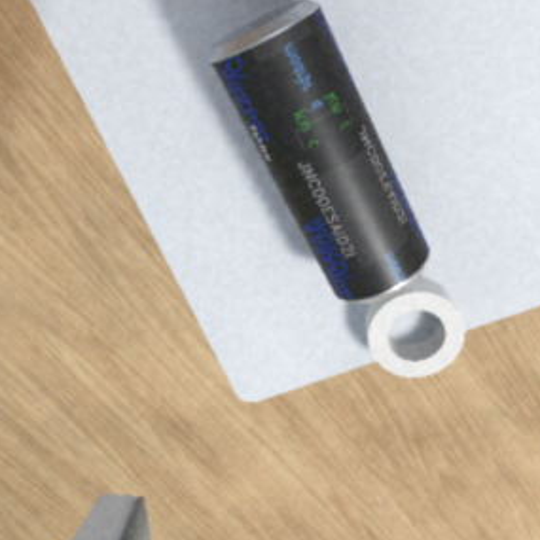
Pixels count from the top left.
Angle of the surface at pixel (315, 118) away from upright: 77 deg
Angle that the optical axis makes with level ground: 66 deg
